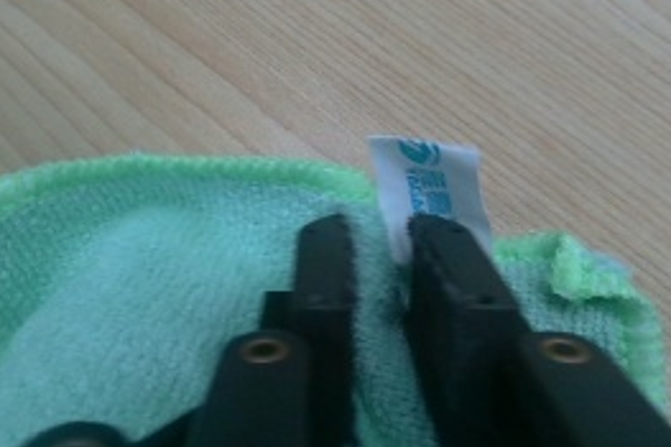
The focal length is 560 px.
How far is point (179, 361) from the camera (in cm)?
8.6
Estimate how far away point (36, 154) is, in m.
0.144
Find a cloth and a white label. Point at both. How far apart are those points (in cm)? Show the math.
Cloth: pixel (110, 269), depth ≈ 9.4 cm
White label: pixel (424, 180), depth ≈ 9.7 cm
Offset in the image plane ≈ 5.6 cm
Depth offset = 9.7 − 9.4 = 0.3 cm
Distance = √(offset in the image plane² + depth offset²) = √(5.6² + 0.3²) = 5.6 cm
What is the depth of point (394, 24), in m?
0.150
